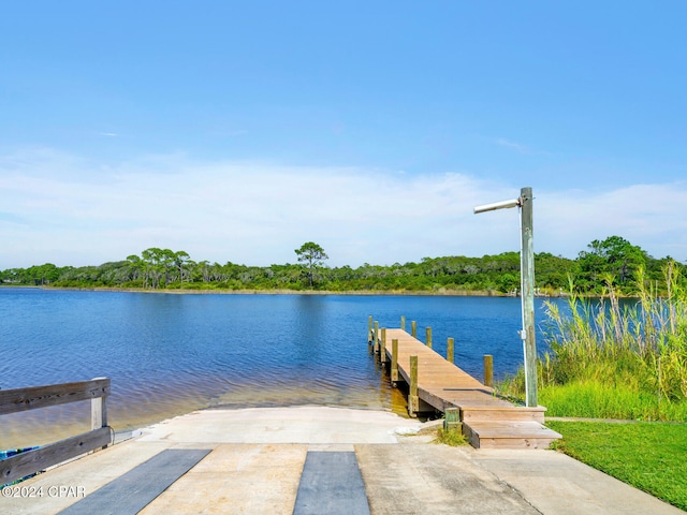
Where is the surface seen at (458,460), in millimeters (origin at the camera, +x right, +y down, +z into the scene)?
(1530, 2697, 6262)

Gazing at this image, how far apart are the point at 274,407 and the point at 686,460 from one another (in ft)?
33.9

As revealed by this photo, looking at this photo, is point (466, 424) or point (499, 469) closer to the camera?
point (499, 469)

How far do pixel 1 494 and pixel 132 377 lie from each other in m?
14.6

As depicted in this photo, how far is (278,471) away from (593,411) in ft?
20.1

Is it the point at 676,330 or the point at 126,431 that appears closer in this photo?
the point at 126,431

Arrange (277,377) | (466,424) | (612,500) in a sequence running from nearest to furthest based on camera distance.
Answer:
(612,500) < (466,424) < (277,377)

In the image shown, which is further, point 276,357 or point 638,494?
point 276,357

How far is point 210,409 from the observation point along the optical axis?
1344 cm

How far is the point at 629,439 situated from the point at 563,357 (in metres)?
4.89

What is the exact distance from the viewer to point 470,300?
7788 centimetres

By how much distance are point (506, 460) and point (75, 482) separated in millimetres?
5264

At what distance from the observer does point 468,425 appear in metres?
7.37

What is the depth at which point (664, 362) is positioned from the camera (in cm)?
979

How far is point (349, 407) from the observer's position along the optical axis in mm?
13953

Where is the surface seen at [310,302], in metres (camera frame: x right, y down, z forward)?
(-5.35, 7.28, 77.19)

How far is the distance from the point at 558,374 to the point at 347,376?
9.68 meters

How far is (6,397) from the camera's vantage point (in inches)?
201

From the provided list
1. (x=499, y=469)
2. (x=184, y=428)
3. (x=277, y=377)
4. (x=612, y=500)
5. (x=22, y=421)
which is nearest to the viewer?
(x=612, y=500)

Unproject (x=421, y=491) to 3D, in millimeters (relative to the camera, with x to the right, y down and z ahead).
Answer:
(832, 2509, 5051)

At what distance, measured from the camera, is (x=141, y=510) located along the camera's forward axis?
4457mm

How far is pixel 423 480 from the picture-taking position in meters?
5.44

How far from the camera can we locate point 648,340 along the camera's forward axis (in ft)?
35.6
